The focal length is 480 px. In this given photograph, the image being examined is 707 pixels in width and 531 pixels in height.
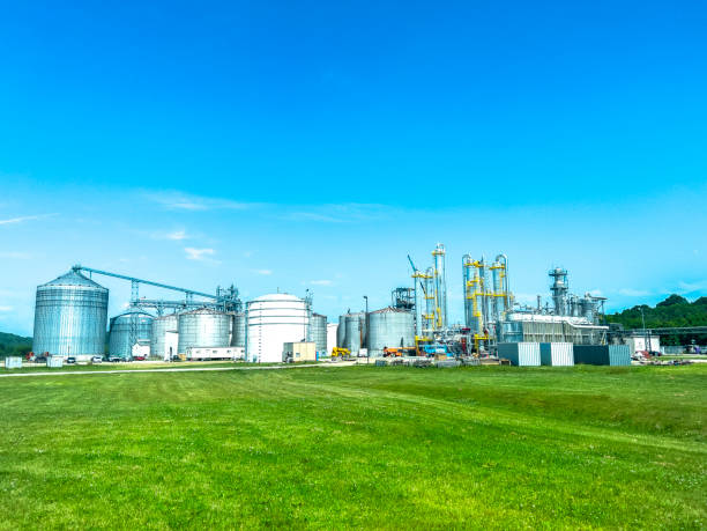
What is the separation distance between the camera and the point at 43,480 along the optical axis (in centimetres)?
1388

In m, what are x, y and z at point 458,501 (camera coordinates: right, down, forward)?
(2.74, 6.17, 12.54)

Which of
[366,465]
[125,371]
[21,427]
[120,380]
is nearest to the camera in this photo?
[366,465]

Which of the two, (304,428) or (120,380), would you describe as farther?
(120,380)

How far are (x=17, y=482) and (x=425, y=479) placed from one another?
461 inches

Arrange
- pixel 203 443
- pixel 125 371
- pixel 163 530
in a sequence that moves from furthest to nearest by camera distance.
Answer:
1. pixel 125 371
2. pixel 203 443
3. pixel 163 530

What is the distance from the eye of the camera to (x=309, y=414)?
2619 centimetres

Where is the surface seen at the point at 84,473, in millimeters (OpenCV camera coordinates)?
(-8166, 6322, 14555)

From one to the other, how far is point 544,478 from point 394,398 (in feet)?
67.2

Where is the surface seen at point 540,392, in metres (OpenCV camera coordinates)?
(13.80, 9.40, 35.41)

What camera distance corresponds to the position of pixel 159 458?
640 inches

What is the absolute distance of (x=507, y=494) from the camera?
13.1 metres

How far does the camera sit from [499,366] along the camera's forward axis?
7450 centimetres

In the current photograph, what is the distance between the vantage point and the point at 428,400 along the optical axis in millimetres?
33688

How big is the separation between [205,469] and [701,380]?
47238mm

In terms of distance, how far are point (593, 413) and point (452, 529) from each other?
69.6 ft

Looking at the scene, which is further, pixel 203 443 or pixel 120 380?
pixel 120 380

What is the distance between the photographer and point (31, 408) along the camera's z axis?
3048 centimetres

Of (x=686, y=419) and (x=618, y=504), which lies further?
(x=686, y=419)

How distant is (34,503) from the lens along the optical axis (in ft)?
39.5

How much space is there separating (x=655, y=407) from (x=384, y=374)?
39.3 metres

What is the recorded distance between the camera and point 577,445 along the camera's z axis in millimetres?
19172

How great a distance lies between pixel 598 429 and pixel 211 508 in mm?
20374
